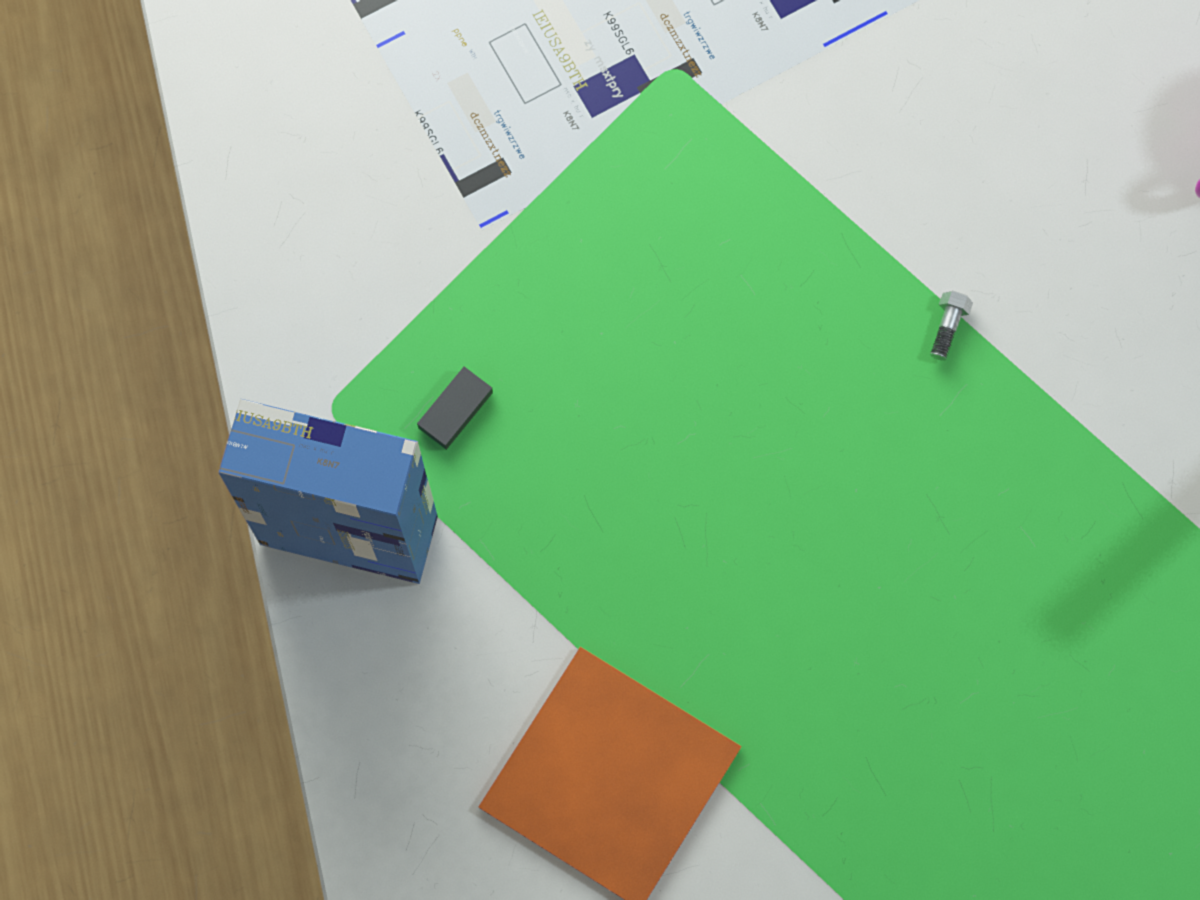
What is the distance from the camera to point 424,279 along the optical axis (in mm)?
1611

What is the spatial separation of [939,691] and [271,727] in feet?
2.94

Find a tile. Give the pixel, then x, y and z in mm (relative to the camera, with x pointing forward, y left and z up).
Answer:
[610,777], at (1536, -6, -177)

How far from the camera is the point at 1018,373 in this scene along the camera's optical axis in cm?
159.5

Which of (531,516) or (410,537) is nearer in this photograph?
(410,537)

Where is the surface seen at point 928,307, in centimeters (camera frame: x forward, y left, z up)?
(160.5, -18.5, 8.0)

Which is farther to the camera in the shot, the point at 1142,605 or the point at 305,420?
the point at 1142,605

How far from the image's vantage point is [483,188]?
5.326ft

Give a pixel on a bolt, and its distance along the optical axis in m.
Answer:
[949, 321], 1.589 m

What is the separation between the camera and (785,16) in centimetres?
164.8

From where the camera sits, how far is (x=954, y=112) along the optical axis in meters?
1.63

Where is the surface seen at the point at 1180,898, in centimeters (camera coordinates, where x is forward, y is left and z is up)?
(152.4, -31.1, -24.0)

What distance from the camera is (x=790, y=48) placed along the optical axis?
5.391 feet

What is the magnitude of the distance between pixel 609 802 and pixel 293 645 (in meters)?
0.19

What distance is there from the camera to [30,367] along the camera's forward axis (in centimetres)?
239.5

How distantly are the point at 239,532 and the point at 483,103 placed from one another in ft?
2.64

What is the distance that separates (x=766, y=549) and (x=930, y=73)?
297 millimetres

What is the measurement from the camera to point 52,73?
8.066ft
